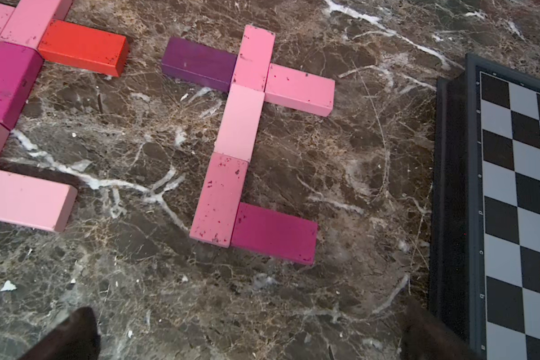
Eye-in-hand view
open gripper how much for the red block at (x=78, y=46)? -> 0.032 m
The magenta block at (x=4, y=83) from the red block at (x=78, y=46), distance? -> 0.058 m
